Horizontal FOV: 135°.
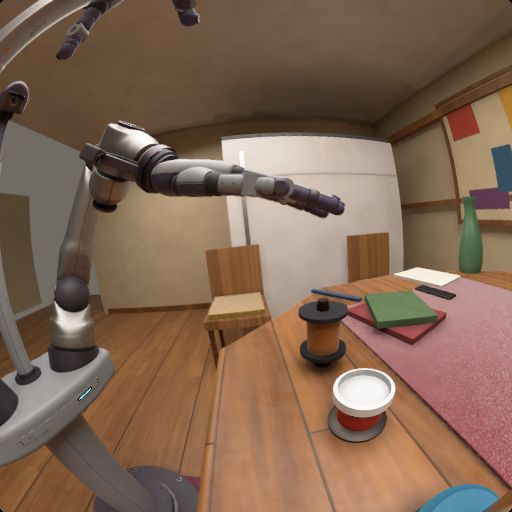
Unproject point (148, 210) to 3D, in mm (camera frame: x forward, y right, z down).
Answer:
(2900, -1596, -675)

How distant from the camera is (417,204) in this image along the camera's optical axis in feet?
7.384

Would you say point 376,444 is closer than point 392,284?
Yes

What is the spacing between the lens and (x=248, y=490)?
0.495 feet

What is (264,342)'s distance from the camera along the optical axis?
54.7 cm

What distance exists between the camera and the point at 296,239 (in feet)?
6.379

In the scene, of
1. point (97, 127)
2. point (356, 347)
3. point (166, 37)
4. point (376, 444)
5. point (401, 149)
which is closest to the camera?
point (376, 444)

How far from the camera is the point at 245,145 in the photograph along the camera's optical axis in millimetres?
1813

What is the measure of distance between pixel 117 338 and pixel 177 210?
1926mm

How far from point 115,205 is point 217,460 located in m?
0.426

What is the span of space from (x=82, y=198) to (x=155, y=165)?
14.36 inches

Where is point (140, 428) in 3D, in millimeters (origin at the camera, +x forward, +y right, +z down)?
(900, -712, 1063)

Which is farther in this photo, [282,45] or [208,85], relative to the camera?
[208,85]

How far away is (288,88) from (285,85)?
0.080 meters

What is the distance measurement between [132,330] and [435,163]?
4406 millimetres

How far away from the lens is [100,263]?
2934mm

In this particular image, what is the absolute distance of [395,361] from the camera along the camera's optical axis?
349 mm

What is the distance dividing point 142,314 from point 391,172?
12.722ft

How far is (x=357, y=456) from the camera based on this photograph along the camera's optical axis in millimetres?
176

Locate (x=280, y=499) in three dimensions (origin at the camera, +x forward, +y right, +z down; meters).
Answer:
(0.134, 0.028, 0.282)

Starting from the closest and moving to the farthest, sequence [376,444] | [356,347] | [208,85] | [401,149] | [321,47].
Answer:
[376,444]
[356,347]
[321,47]
[208,85]
[401,149]

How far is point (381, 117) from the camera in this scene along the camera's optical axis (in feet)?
8.570
